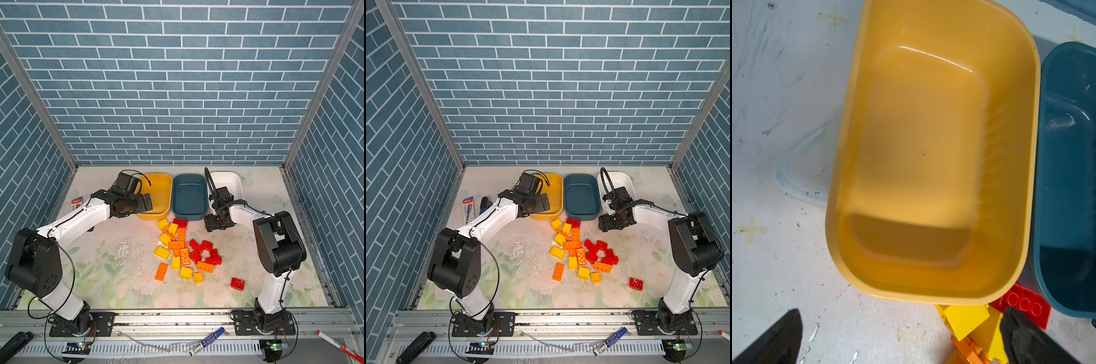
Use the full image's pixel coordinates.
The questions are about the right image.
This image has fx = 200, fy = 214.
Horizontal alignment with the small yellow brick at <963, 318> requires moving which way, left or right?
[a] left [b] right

b

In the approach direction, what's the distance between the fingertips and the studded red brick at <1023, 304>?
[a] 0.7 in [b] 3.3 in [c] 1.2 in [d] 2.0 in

b

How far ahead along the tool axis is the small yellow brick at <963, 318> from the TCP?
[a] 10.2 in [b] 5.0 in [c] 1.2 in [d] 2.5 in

d

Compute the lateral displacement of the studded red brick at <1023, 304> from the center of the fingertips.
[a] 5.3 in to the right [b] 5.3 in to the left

a

